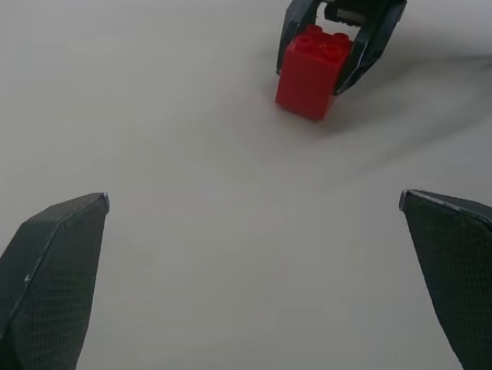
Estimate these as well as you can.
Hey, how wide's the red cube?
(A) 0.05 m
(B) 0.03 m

B

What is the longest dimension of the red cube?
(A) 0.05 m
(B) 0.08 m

A

